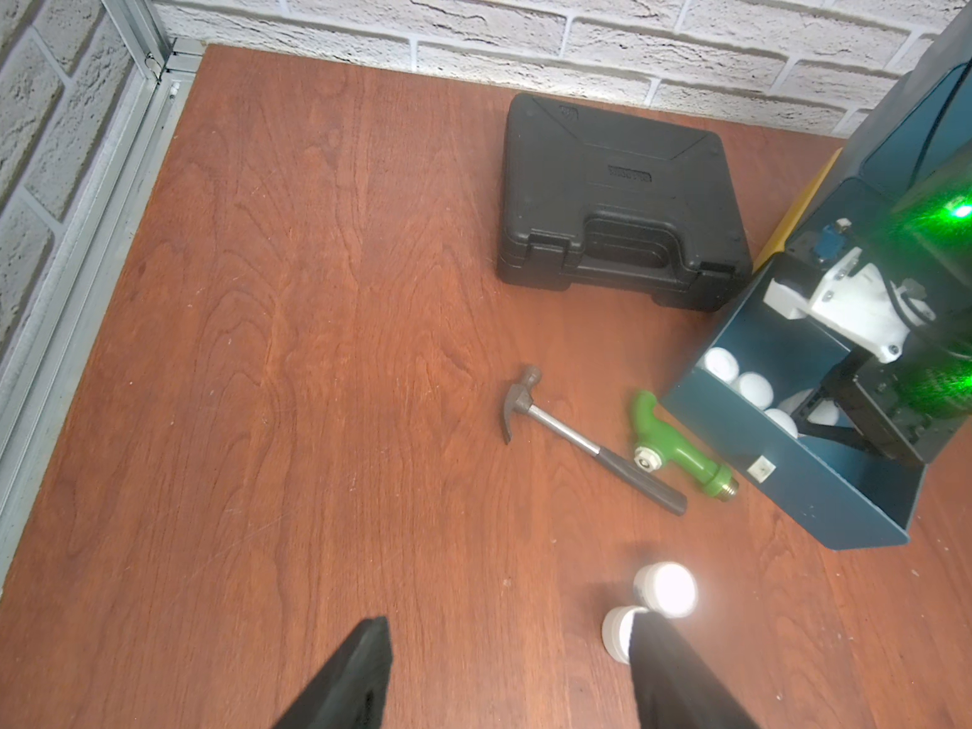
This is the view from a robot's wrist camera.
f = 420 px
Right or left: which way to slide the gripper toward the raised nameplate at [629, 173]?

Right.

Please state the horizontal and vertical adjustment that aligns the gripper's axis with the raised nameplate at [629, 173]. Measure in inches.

4.3 inches to the right; 3.0 inches up.

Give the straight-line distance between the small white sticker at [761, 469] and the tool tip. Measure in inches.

12.6 inches.

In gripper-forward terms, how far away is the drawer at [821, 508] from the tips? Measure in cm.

19.4 centimetres.

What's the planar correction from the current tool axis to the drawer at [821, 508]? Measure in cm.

24.2 centimetres to the right; 14.2 centimetres down.

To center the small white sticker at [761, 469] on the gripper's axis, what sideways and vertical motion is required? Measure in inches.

7.9 inches to the right; 4.8 inches down.

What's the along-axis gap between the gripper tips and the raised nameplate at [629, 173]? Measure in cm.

37.9 centimetres.

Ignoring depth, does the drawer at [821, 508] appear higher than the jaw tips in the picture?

Yes.

